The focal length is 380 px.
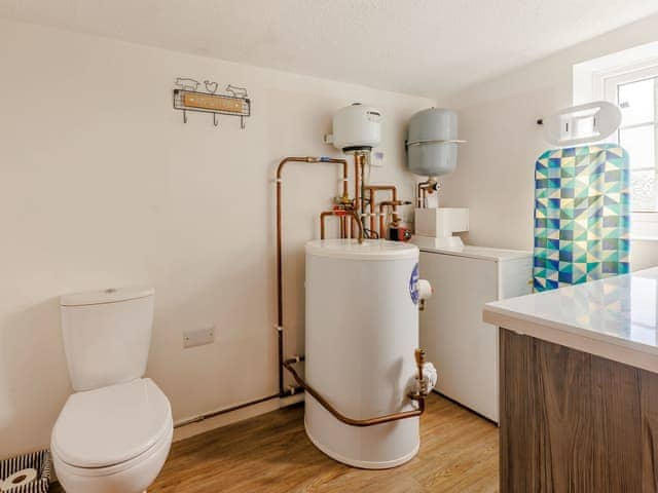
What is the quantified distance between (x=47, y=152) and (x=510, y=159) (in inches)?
101

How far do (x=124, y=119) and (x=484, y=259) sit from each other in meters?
2.02

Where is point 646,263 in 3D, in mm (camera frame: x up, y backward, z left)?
(-85, -1910, -1596)

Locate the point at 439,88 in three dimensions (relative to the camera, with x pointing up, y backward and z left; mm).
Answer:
(1118, -2689, -783)

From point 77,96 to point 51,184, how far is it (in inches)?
16.8

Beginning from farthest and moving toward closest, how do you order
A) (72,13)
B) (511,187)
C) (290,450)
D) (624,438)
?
(511,187) > (290,450) > (72,13) > (624,438)

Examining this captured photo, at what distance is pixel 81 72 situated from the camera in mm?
1757

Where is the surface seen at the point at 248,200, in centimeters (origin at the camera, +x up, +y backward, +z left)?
(26, -219, 47)

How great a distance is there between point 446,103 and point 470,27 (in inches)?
44.2

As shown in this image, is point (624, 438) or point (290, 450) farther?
point (290, 450)

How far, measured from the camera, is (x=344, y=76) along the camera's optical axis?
2.38 m

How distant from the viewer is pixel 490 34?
1.87 metres

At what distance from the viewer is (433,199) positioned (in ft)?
9.75

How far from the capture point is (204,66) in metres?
2.03

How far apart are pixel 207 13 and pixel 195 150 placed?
0.66 meters

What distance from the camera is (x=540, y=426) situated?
0.89 m

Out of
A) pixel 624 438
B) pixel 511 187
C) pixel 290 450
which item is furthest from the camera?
pixel 511 187

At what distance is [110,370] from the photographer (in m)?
1.71

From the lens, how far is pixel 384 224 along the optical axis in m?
2.72

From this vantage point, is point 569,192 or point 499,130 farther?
point 499,130

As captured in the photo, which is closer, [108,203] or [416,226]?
[108,203]

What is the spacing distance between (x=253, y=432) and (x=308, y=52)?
82.5 inches

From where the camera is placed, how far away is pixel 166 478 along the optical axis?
176cm
